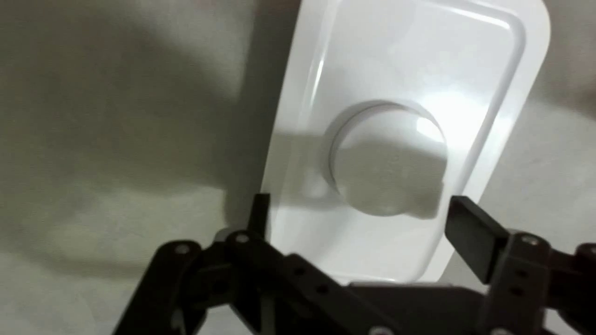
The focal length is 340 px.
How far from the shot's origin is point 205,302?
11.2cm

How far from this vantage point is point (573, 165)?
20.3 centimetres

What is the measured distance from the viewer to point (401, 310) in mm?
87

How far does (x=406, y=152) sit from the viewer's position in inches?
6.20

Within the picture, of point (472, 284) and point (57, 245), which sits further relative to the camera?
point (472, 284)

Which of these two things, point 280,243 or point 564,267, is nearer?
point 564,267

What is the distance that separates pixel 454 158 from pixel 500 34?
0.06 m

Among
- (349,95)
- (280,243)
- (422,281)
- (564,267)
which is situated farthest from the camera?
(422,281)

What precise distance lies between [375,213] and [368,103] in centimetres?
5.3

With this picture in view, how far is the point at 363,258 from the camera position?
19.9cm

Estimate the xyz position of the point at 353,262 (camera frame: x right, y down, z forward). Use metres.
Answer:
(0.032, 0.054, 0.200)

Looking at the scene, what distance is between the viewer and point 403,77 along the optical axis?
15.9 cm

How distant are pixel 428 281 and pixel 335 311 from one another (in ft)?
0.50

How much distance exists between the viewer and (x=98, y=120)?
173 millimetres

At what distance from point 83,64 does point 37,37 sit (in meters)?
0.02

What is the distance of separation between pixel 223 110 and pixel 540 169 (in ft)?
0.61

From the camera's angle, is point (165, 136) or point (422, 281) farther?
point (422, 281)

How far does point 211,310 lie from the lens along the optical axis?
0.23 meters

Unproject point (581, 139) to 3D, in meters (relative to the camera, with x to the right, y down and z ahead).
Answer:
(0.163, -0.017, 0.196)

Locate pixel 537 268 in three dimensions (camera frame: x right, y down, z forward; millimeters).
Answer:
(66, 27, 95)

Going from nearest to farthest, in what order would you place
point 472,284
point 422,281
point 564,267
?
point 564,267
point 422,281
point 472,284

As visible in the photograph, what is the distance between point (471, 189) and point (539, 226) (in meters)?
0.08

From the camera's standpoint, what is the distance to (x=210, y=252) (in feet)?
0.38
